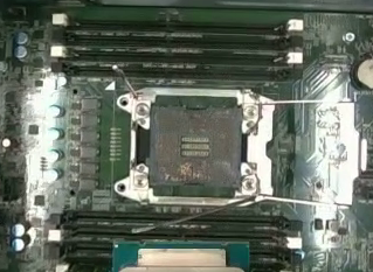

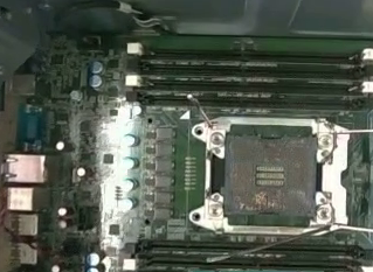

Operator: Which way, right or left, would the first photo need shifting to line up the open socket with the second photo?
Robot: right
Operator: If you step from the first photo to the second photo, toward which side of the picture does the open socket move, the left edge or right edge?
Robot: right edge
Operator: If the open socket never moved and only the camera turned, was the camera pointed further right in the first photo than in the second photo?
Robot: yes
